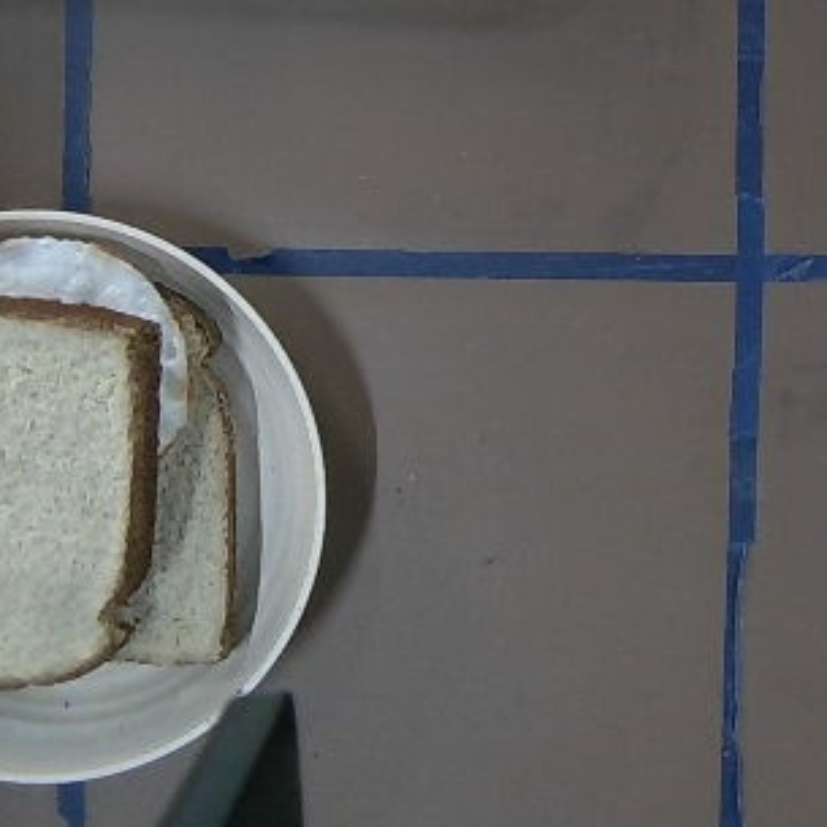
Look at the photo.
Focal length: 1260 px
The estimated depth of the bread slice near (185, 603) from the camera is eighteen inches.
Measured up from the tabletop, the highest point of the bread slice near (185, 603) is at one inch.
